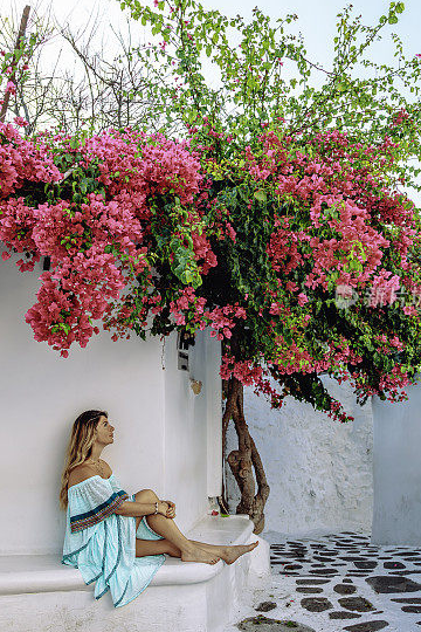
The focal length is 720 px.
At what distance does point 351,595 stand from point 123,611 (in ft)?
8.63

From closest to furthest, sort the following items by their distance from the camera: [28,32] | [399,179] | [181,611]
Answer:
[181,611], [399,179], [28,32]

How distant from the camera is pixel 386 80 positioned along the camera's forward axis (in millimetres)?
6318

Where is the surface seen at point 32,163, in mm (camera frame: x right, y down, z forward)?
(-1097, -940, 4428)

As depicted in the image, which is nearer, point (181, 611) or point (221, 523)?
point (181, 611)

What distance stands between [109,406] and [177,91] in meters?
2.99

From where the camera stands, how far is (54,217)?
164 inches

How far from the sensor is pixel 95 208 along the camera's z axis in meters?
4.21

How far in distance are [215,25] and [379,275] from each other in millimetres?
2447

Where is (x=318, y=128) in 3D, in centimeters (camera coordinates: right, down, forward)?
(95, -164, 630)

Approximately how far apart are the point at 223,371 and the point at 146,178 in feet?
6.43

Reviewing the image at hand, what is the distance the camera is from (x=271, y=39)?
20.6ft

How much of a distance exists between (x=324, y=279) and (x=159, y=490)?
186 centimetres

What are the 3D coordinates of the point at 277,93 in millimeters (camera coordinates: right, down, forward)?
(605, -2005, 6465)

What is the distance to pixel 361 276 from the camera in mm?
4936

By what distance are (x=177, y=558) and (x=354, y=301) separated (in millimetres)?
2407

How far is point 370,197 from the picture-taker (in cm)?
602

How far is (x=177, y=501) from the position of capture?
18.1ft

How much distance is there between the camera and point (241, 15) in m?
6.18

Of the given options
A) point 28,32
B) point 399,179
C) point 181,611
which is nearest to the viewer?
point 181,611

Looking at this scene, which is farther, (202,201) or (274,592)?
(274,592)

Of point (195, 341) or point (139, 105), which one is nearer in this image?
point (195, 341)

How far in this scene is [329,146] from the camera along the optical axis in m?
5.98
